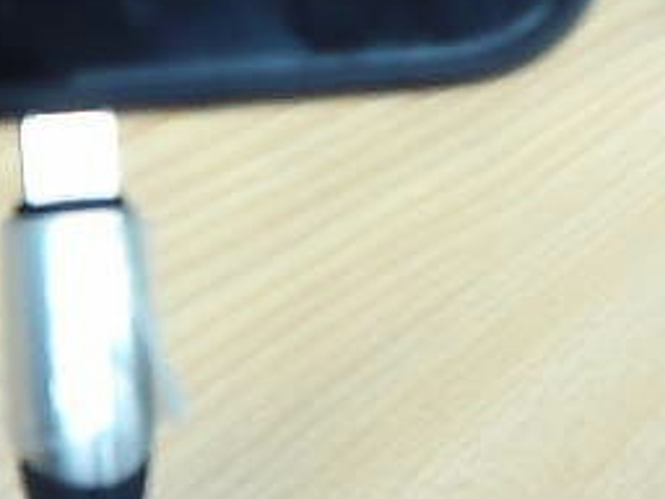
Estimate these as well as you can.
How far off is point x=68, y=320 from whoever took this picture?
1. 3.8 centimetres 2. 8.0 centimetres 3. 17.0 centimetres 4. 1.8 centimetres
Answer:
2
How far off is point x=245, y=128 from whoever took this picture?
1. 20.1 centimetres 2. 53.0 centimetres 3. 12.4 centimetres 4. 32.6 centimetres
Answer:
1
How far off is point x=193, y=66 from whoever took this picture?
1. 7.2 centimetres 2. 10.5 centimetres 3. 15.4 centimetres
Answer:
1
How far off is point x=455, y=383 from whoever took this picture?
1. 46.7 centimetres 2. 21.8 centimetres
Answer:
2
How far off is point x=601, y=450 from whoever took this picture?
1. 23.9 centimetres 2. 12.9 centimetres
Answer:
1
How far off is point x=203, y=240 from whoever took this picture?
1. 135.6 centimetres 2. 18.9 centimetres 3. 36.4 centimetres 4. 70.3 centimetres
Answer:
2
